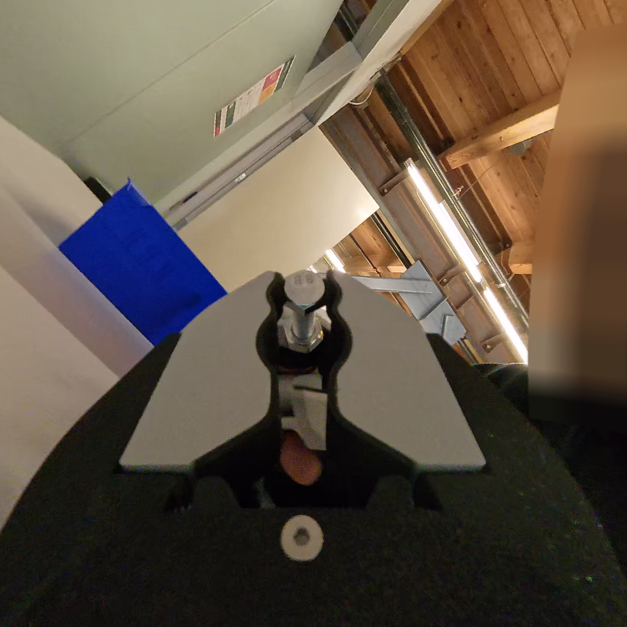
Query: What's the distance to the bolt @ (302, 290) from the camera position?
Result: ~129 millimetres
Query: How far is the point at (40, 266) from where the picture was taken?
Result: ~282 millimetres
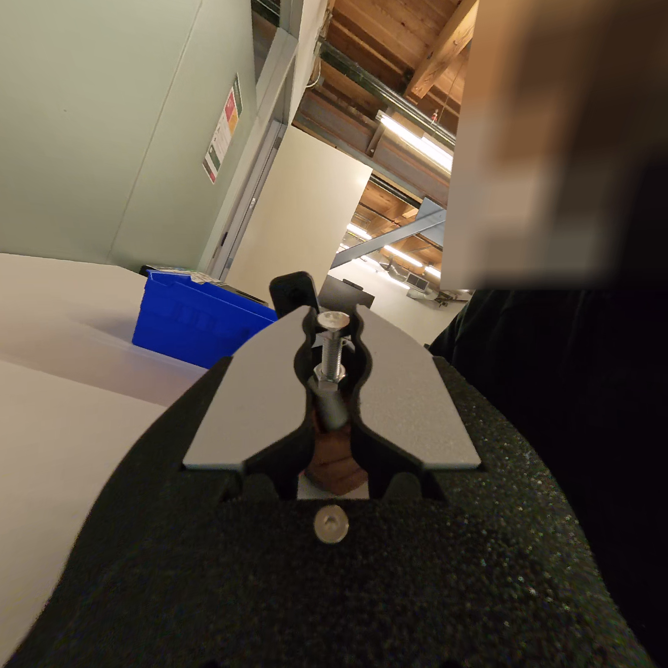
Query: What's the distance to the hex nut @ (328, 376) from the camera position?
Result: ~148 millimetres
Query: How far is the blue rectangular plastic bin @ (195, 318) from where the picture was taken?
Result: ~380 millimetres
